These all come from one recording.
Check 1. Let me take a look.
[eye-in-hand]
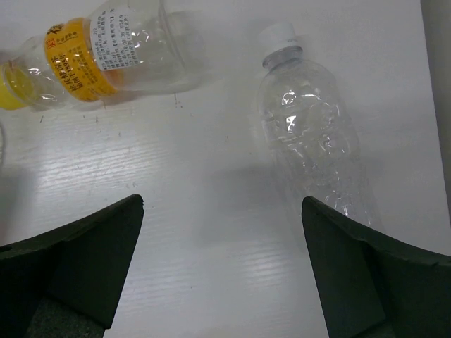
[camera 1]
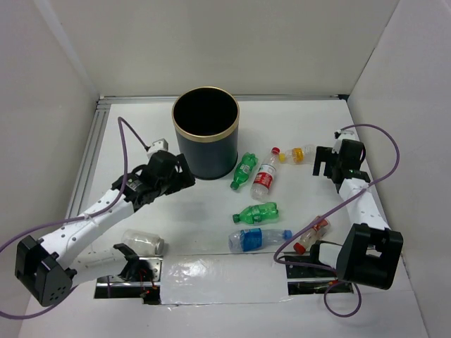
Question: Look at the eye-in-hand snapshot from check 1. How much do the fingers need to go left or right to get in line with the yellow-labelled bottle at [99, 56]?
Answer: 8.2 cm left, roughly.

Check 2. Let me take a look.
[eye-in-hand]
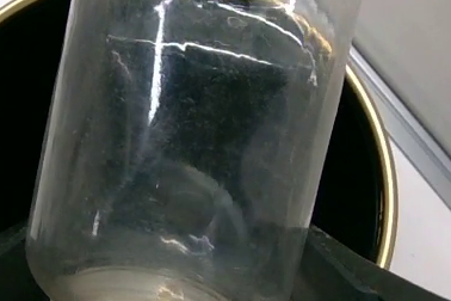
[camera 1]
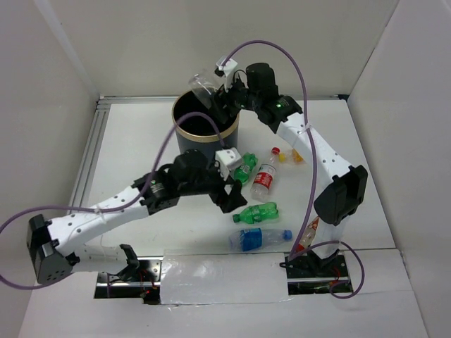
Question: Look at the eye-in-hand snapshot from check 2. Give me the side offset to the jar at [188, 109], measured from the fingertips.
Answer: Approximately 0.6 cm right.

